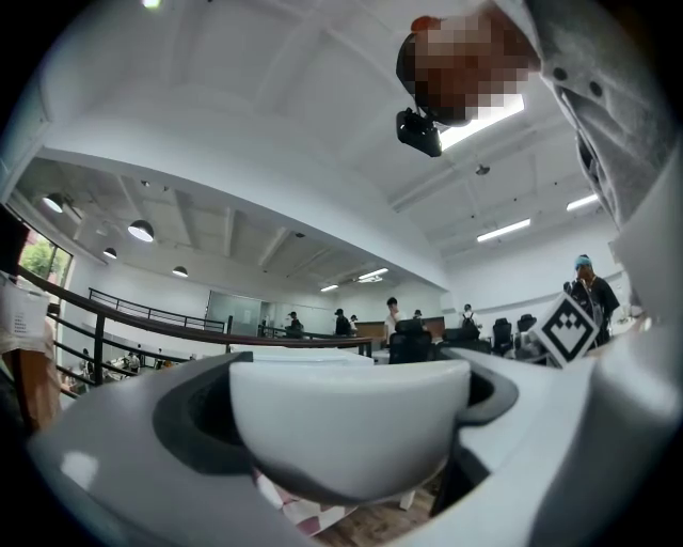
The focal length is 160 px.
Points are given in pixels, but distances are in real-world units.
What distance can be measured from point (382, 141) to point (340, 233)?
5.262 feet

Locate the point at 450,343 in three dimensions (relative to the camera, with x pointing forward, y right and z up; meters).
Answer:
(1.306, 1.024, -0.669)

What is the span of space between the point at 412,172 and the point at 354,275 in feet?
12.699

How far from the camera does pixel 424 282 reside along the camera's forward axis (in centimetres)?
351.8

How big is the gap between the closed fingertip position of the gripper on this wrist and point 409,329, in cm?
175.3

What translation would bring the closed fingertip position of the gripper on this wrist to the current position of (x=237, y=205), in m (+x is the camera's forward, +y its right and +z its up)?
(1.221, -1.036, 0.712)

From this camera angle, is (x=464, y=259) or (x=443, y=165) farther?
(x=464, y=259)

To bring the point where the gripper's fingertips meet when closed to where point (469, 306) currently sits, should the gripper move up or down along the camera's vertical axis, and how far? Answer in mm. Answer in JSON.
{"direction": "down", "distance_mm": 839}

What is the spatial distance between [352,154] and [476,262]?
4554 mm

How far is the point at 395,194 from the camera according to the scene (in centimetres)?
299.7

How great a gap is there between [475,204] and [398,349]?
340.5 cm

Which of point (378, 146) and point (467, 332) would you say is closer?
point (467, 332)

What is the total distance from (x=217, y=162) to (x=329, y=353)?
74.25 inches

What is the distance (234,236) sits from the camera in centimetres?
444.3

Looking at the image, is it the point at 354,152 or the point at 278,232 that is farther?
the point at 278,232

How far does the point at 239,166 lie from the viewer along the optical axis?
4.210 ft

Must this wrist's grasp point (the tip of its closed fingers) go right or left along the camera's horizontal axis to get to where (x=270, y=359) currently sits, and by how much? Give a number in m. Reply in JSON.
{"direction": "left", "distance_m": 0.222}

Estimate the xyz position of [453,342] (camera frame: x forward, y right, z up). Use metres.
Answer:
(1.304, 1.047, -0.660)

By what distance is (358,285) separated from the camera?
6500 mm

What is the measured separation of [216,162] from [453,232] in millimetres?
4828

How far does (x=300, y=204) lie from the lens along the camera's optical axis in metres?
1.672

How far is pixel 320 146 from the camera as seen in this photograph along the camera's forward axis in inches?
82.77

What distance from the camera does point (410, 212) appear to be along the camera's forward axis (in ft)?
10.927

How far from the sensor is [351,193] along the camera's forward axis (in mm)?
2334

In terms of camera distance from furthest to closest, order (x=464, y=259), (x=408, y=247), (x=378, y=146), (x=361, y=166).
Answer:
1. (x=464, y=259)
2. (x=408, y=247)
3. (x=361, y=166)
4. (x=378, y=146)

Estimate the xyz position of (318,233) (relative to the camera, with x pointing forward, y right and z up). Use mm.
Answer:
(1836, -293, 469)

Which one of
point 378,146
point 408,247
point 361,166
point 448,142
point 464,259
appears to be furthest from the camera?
point 464,259
